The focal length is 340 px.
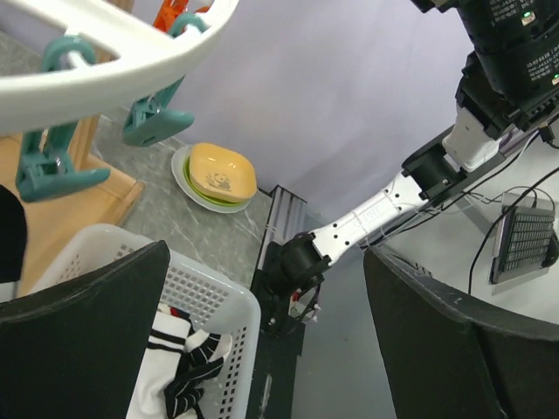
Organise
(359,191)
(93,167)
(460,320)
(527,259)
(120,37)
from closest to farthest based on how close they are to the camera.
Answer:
(460,320), (120,37), (93,167), (527,259), (359,191)

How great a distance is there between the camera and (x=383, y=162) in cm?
79.3

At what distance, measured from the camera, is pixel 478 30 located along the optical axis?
0.240 meters

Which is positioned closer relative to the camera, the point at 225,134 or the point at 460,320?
the point at 460,320

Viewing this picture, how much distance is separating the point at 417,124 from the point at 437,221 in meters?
0.347

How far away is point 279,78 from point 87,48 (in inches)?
25.15

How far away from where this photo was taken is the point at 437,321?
0.263 ft

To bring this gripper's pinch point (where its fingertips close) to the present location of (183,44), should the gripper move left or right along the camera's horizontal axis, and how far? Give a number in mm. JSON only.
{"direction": "left", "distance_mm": 27}

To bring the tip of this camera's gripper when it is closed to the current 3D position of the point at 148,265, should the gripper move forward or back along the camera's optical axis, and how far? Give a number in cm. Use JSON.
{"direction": "back", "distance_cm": 2.1}

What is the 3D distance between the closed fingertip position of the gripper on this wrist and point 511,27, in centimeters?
23.1

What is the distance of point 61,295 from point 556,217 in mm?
1022

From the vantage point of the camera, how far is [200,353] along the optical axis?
0.464m

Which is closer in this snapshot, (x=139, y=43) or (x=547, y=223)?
(x=139, y=43)

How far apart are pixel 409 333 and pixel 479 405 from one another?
0.031m

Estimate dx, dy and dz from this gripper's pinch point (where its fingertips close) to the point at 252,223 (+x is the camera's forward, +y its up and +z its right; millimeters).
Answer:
(598, -9, -50)

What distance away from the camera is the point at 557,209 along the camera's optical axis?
0.799m

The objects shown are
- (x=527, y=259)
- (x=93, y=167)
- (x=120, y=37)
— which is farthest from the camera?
(x=527, y=259)

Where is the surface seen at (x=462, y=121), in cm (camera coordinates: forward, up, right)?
(39.8, 10.6, 21.6)

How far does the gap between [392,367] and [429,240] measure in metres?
0.982

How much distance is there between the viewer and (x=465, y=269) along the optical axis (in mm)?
1065

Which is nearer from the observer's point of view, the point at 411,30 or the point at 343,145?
the point at 411,30

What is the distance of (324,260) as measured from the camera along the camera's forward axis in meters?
0.560

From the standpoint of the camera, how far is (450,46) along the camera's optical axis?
24.18 inches

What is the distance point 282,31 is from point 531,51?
0.485 meters

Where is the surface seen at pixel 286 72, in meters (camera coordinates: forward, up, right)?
(0.684, 0.279, 0.015)

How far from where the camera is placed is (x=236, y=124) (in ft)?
2.546

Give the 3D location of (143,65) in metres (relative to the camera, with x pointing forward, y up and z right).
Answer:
(0.103, 0.045, -0.041)
